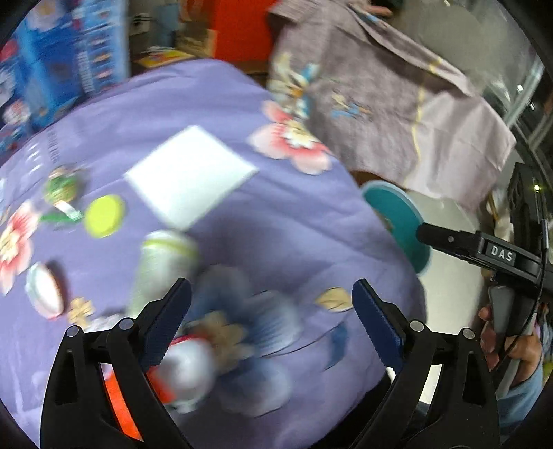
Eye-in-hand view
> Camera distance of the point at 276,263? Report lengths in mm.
I'd estimate 226 millimetres.
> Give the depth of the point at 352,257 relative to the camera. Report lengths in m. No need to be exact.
Roughly 0.25 metres from the viewpoint.
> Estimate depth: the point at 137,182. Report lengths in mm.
About 239 millimetres from the camera.
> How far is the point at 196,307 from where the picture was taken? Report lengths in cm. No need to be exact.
That's 19 centimetres.
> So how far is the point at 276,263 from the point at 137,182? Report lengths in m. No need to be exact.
Just about 0.21 metres.
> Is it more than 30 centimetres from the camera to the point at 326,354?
No
